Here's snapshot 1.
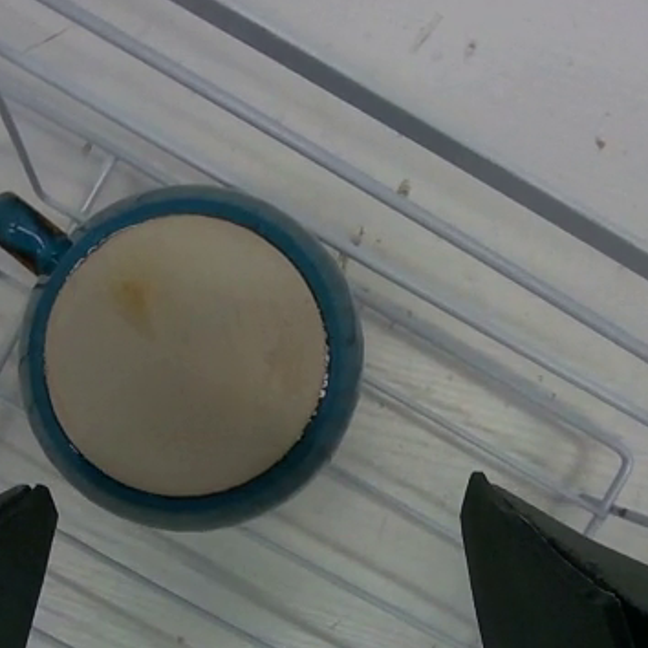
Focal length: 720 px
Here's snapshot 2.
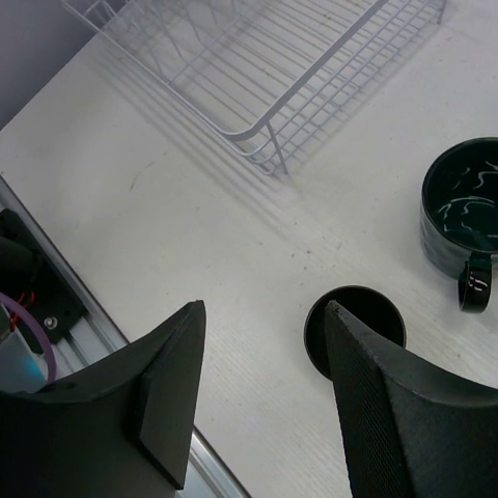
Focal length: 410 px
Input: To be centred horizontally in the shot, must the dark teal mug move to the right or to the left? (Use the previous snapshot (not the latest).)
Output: Right
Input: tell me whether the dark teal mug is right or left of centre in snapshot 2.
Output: Right
